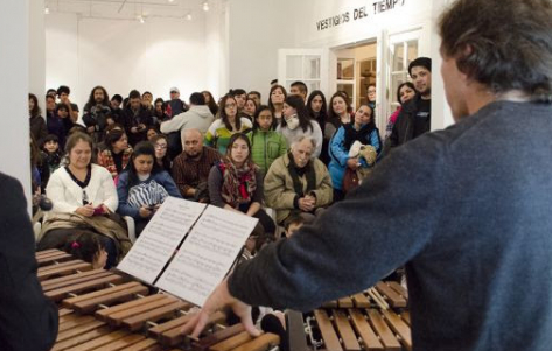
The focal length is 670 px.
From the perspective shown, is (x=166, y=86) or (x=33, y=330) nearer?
(x=33, y=330)

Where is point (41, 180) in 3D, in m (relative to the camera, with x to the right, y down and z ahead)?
(-2.27, 0.05, 6.49)

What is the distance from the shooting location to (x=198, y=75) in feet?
56.1

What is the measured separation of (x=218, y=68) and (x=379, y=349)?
13.4 metres

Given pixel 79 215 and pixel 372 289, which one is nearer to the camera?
pixel 372 289

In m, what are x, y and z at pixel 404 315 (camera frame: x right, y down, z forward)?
(0.52, 0.57, 2.75)

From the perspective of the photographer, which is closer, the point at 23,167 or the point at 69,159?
the point at 23,167

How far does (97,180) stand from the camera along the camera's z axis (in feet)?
17.1

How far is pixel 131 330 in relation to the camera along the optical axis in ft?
6.72

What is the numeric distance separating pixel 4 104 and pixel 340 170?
11.2 feet

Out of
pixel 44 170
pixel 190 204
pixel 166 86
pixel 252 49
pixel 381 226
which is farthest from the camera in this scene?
pixel 166 86

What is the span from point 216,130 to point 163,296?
498 centimetres

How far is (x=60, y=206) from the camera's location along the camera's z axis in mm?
4955

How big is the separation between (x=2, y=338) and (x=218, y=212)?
1.01 m

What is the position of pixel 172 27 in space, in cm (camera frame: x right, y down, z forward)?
(-262, -374, 1693)

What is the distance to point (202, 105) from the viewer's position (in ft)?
26.8

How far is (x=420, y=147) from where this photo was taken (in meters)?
1.09

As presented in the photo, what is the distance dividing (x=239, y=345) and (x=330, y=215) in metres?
0.77

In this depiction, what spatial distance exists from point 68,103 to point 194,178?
199 inches

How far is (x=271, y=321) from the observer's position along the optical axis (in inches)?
78.1

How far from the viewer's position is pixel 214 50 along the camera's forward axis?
1610 cm

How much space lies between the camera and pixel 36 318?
1342mm

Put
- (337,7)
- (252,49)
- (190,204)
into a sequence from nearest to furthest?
(190,204) → (337,7) → (252,49)
